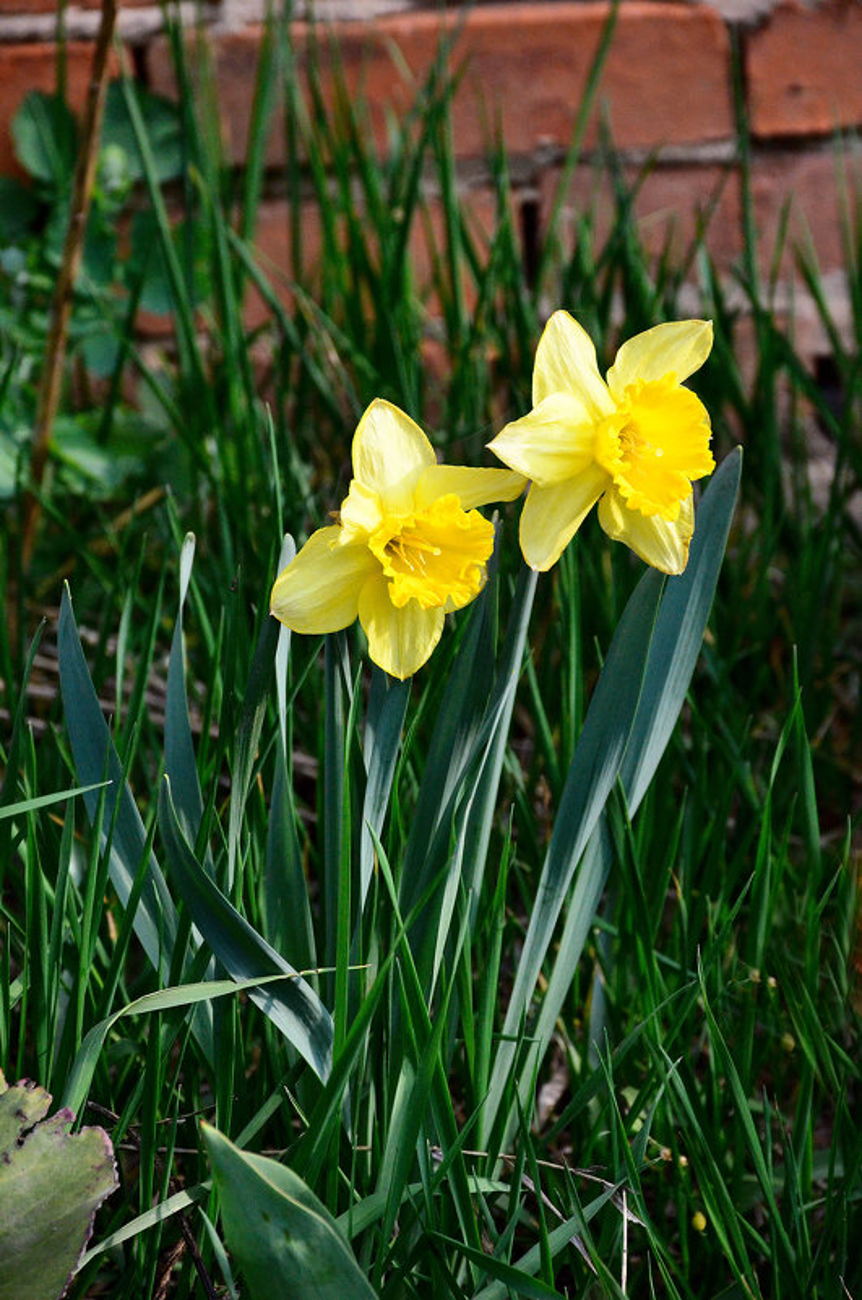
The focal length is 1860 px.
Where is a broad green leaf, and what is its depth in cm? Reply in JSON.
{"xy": [646, 731], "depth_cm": 63.4}
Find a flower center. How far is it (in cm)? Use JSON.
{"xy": [656, 445], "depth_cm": 56.6}
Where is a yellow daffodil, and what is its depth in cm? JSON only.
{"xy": [395, 546], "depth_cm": 56.6}
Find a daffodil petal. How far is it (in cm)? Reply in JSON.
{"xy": [549, 440], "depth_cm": 55.6}
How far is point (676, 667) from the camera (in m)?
0.62
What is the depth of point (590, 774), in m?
0.62
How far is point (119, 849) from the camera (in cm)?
62.7
